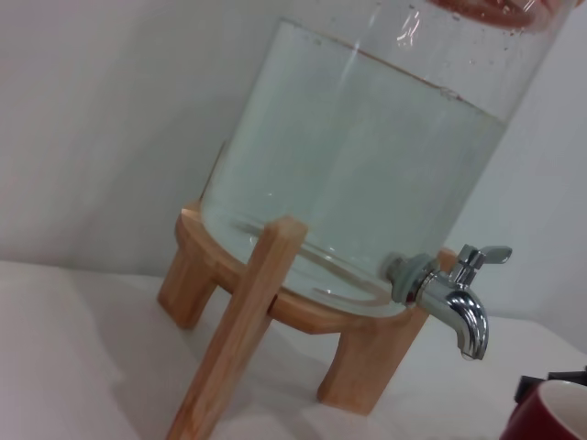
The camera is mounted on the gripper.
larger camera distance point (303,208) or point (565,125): Point (565,125)
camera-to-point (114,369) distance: 34.3 cm
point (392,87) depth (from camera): 27.8 cm
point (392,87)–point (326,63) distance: 3.6 cm
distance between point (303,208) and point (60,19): 20.7 cm
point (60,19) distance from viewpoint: 36.6 cm
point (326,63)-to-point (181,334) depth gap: 12.7 cm
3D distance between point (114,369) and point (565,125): 58.1 cm
